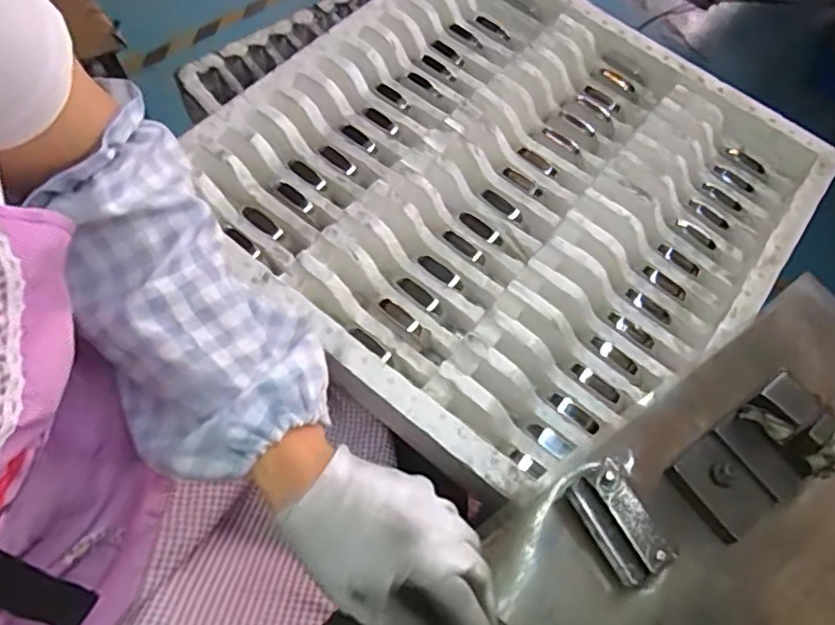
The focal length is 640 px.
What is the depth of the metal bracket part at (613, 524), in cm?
40.9
